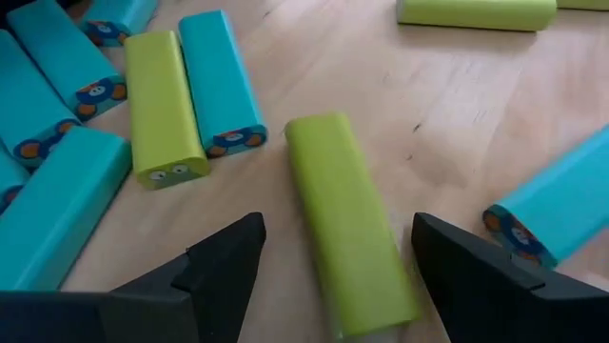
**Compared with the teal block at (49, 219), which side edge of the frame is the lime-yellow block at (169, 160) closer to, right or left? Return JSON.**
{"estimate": "right"}

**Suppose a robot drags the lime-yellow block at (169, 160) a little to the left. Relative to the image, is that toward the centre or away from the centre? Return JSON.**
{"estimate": "away from the centre"}

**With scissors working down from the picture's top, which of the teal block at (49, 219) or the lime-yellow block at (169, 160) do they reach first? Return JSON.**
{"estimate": "the lime-yellow block"}

